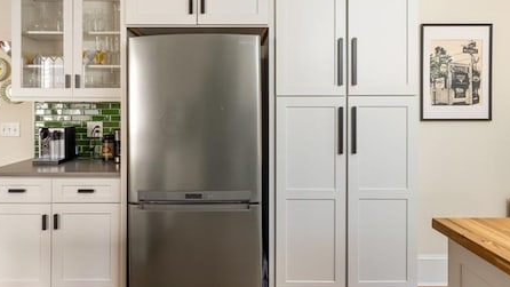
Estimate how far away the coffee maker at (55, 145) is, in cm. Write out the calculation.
Edges: (38, 145), (76, 145)
Physical span ≈ 26.5 cm
Apparent span = 76 − 38 = 38 px
Focal length ≈ 380 px
Distance = focal length × physical span / apparent span = 380 × 26.5 / 38 = 265.0 cm
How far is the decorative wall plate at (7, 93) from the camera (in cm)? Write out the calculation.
Edges: (6, 79), (20, 104)
Physical span ≈ 22.0 cm
Apparent span = √((20 − 6)² + (104 − 79)²) = 29 px
Distance = focal length × physical span / apparent span = 380 × 22.0 / 29 = 288.3 cm
